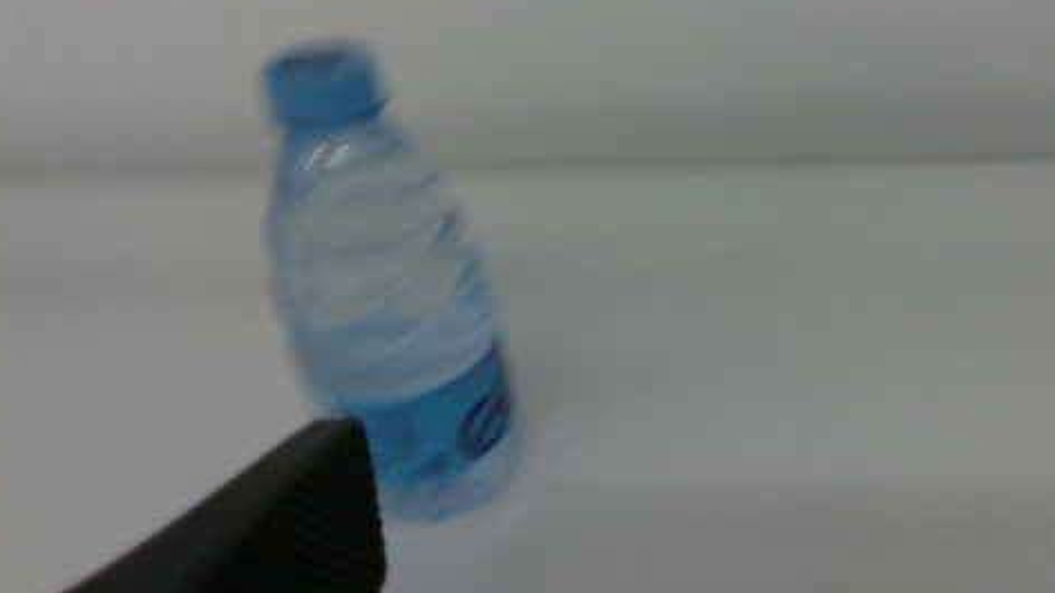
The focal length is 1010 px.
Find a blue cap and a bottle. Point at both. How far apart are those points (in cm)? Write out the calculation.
Blue cap: at (318, 77), depth ≈ 29.9 cm
Bottle: at (432, 433), depth ≈ 32.4 cm
Offset across the image ≈ 11.3 cm
Depth offset = 32.4 - 29.9 = 2.5 cm
Straight-line distance = √(offset across the image² + depth offset²) = √(11.3² + 2.5²) = 11.6 cm
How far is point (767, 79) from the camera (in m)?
0.622
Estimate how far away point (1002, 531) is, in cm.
34.0
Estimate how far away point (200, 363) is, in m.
0.439
